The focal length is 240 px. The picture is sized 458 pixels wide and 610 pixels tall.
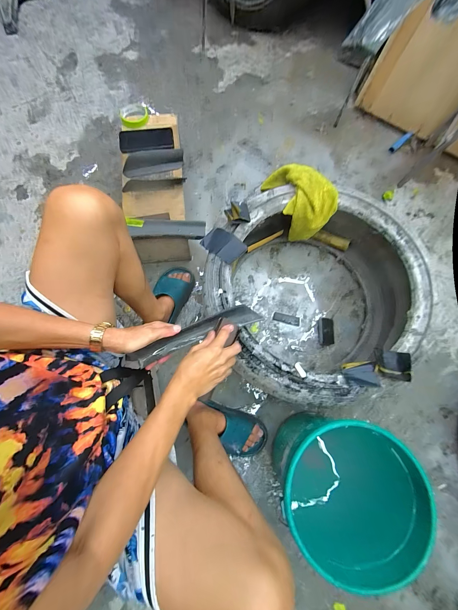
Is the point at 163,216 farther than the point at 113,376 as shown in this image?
Yes

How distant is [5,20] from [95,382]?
1726 millimetres

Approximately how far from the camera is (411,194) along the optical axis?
35.98 inches

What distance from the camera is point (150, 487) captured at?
0.303 meters

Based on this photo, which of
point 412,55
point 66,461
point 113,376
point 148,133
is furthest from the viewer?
point 412,55

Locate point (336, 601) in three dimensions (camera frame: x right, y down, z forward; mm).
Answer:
(270, 754, 591)

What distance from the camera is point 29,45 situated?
1.038 m

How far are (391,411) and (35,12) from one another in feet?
7.217

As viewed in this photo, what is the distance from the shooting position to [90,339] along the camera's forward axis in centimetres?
38.1

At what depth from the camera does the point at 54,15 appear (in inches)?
42.95

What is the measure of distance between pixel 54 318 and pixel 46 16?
5.346 feet

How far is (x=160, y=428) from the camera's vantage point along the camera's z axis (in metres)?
0.340

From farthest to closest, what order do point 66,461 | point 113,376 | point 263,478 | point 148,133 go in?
point 148,133 > point 263,478 > point 113,376 > point 66,461

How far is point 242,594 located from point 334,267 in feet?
2.688

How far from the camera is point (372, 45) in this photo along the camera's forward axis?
428 millimetres

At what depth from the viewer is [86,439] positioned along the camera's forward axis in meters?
0.340

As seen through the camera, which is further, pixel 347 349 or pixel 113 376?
pixel 347 349

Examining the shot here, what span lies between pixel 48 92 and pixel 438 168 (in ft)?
5.307

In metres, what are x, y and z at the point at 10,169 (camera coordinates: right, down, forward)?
(-0.834, -0.514, 0.877)

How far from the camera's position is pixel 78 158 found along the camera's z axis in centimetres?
91.5

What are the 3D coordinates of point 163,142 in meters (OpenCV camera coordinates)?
(-0.205, -0.495, 0.724)

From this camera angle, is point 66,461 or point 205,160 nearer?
point 66,461

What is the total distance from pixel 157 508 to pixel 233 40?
1691 mm
